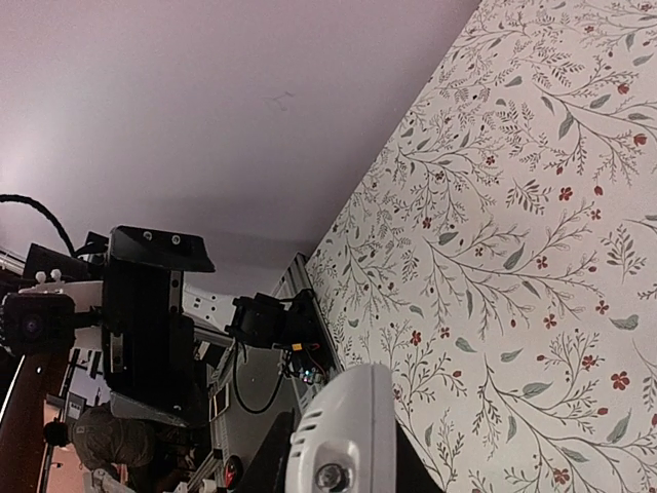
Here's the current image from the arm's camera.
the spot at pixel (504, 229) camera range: 37.0 centimeters
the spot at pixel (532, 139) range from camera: 37.1 centimeters
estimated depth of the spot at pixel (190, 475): 243.7 centimeters
